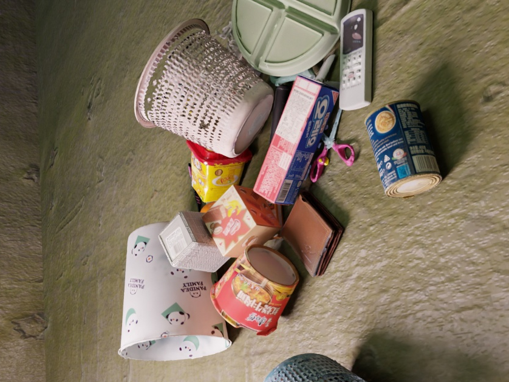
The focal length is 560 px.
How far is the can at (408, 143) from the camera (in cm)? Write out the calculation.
Edges: (388, 103), (417, 194)
Physical size across the view: about 12.6 cm
Size in the image = sqrt((417 - 388)^2 + (194 - 103)^2) = 96 px
Depth = focal length * physical size / size in the image = 560 * 12.6 / 96 = 73.5 cm
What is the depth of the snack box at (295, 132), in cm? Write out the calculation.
Edges: (320, 82), (271, 202)
Physical size across the view: about 21.3 cm
Size in the image = sqrt((320 - 271)^2 + (202 - 82)^2) = 130 px
Depth = focal length * physical size / size in the image = 560 * 21.3 / 130 = 91.8 cm
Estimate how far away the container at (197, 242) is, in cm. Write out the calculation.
Edges: (178, 212), (214, 272)
Physical size across the view: about 13.0 cm
Size in the image = sqrt((214 - 178)^2 + (272 - 212)^2) = 70 px
Depth = focal length * physical size / size in the image = 560 * 13.0 / 70 = 104.0 cm
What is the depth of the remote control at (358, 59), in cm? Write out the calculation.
Edges: (356, 10), (354, 110)
Physical size across the view: about 15.5 cm
Size in the image = sqrt((356 - 354)^2 + (110 - 10)^2) = 100 px
Depth = focal length * physical size / size in the image = 560 * 15.5 / 100 = 86.8 cm
